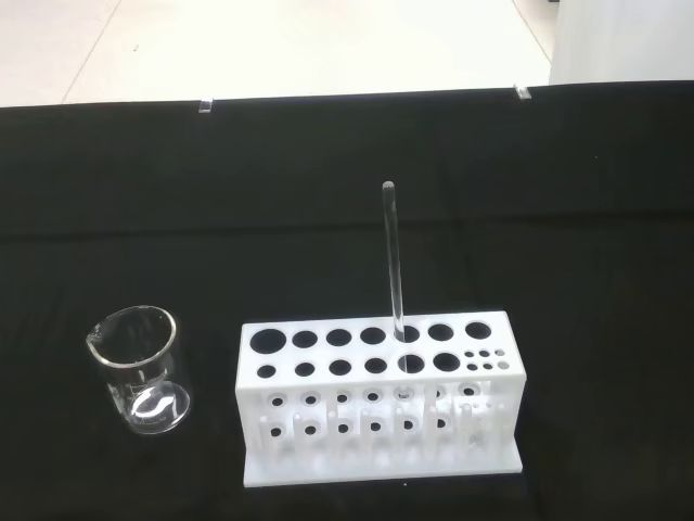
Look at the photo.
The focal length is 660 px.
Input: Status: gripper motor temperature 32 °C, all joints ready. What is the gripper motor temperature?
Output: 32 °C
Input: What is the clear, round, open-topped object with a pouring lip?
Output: It is an empty glass beaker.
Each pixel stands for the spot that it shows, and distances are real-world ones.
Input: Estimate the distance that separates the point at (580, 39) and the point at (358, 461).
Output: Straight line: 55.1 in.
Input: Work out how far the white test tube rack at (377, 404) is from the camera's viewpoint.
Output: About 21.6 in.
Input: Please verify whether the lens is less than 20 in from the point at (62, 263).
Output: No
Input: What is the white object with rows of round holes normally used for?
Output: It is normally used to hold test tubes upright.
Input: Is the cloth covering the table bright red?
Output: No, it's black.
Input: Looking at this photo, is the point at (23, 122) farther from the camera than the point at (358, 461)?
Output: Yes
